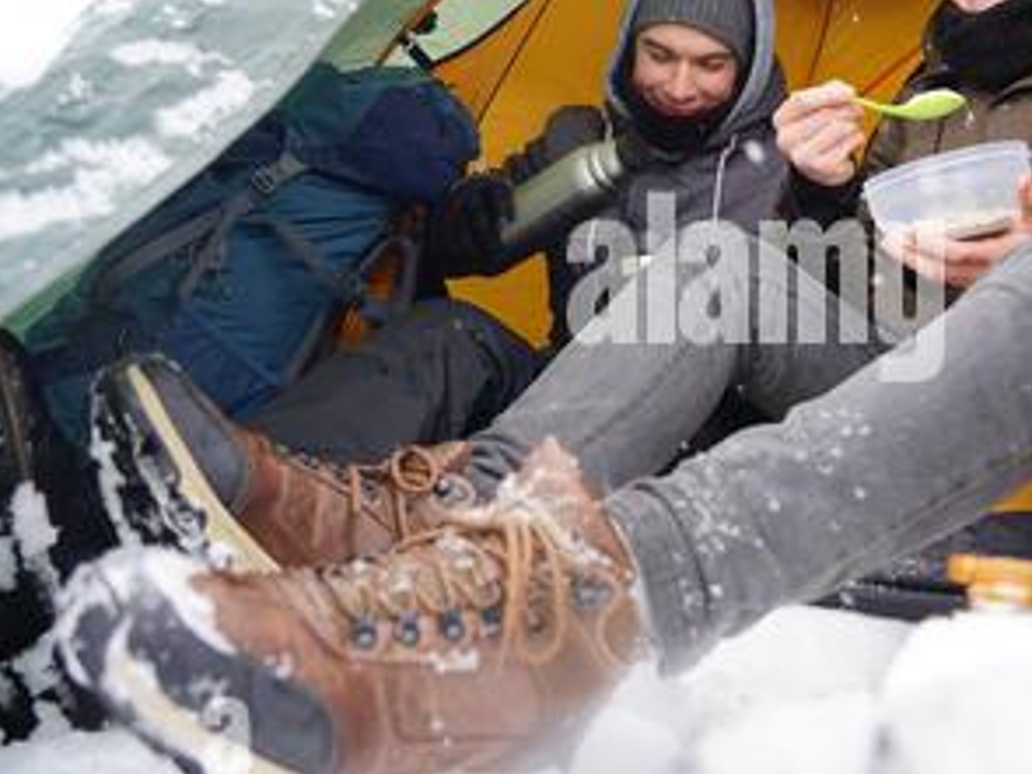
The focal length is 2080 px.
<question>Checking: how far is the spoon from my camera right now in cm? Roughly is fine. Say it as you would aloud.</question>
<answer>one hundred ninety-four centimetres</answer>
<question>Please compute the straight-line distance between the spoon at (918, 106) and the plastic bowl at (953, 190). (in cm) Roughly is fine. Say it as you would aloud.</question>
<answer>seventeen centimetres</answer>
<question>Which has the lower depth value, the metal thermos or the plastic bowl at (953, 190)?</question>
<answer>the plastic bowl</answer>
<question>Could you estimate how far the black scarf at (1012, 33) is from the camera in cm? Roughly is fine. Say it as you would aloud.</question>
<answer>two hundred three centimetres</answer>
